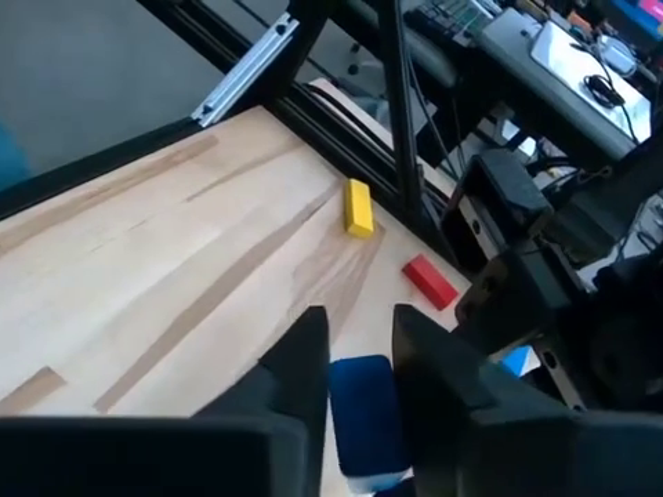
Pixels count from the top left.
Tell me how far into the scene point (435, 453) sits, measured from the camera. (Unit: centimetres)
=> It's about 7.8 cm away.
Determine whether point (202, 326) or point (511, 64) is closer to the camera.
=> Pretty sure it's point (202, 326).
What's the camera's distance to point (82, 322) in centimetres?
=> Roughly 27.3 cm from the viewpoint.
What's the length of the vector from point (94, 424) to point (202, 326) in centimetres?
=> 29.4 cm or so.
What distance is there between point (401, 373) and point (151, 257) in centimetres?
=> They're about 28.0 cm apart.
Can you tell how far point (151, 257) is from the camera in centimetres?
=> Depth: 32.9 cm.
Is distance camera to point (401, 373) smaller than 7 cm? Reply YES or NO.
=> NO
does the camera sit more than 8 cm from point (94, 424)
Reply YES or NO.
=> NO
